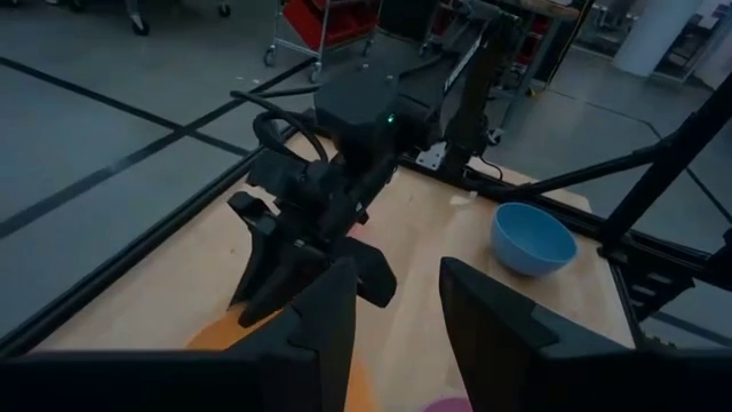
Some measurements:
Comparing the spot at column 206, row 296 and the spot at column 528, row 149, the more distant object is the spot at column 528, row 149.
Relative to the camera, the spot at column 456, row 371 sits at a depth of 0.48 m.
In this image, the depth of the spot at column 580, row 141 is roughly 3.24 m.
